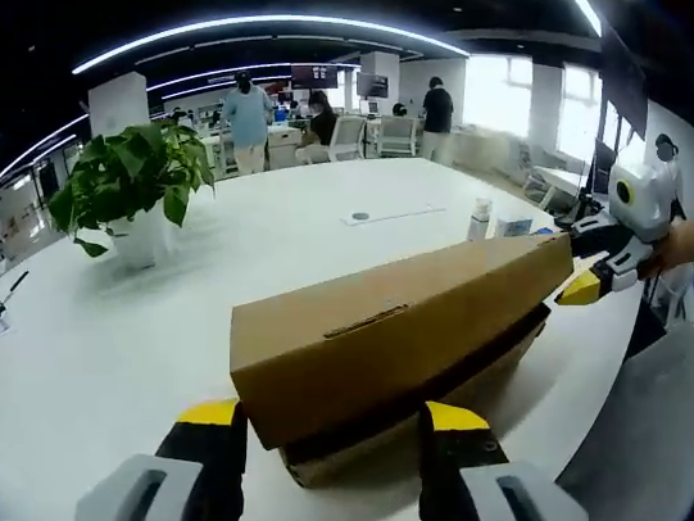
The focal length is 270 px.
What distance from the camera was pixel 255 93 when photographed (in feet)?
7.097

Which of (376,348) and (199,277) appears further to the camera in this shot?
(199,277)

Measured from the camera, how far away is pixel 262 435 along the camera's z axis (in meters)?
0.092

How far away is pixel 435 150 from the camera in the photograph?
10.654 feet

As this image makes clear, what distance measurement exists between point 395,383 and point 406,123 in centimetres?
338.6

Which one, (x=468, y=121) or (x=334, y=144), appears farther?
(x=468, y=121)

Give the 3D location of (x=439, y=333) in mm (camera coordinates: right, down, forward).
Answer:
(46, 35, 125)

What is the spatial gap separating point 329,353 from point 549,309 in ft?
0.853

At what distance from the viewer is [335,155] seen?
246.5 cm

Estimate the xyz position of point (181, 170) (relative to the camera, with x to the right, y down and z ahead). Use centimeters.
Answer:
(-33.3, -19.1, 45.5)

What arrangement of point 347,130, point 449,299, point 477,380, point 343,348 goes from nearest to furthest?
point 343,348 < point 449,299 < point 477,380 < point 347,130

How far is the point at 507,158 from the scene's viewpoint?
3925 millimetres

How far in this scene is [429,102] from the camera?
2.931 metres

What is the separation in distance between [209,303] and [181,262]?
6.59 inches

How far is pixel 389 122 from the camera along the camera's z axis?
2.938 meters

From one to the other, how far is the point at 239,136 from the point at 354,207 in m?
2.306

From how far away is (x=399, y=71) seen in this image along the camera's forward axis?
5059mm

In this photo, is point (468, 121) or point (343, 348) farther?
point (468, 121)

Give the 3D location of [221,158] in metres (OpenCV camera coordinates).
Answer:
(-1.400, -1.177, 2.672)

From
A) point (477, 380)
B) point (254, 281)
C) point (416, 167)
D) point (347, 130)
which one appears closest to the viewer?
point (477, 380)

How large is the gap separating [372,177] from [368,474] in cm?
87.3

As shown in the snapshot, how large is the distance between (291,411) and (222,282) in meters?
0.363

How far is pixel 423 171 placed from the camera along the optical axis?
3.399 ft
